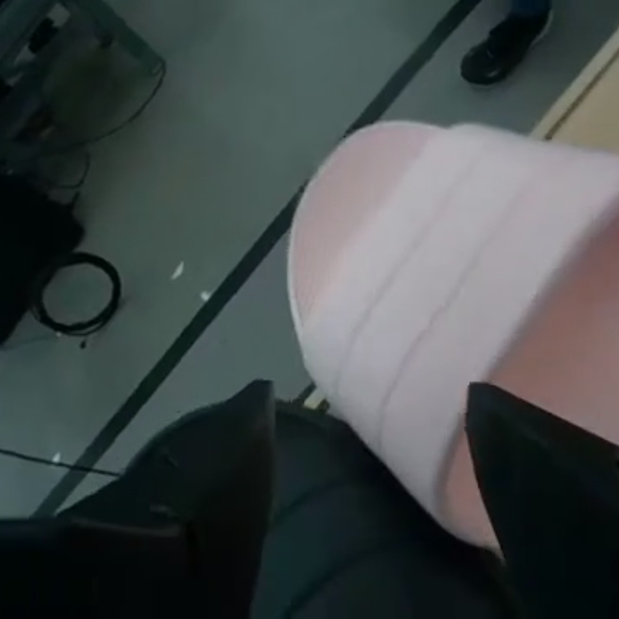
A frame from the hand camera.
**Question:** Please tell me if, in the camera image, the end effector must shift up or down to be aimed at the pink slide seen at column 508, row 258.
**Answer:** Move the hand up.

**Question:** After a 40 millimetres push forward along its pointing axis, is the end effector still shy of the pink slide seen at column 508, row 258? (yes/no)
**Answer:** no

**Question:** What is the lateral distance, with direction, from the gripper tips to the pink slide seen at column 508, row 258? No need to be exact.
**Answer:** My estimate is 30 millimetres to the right.

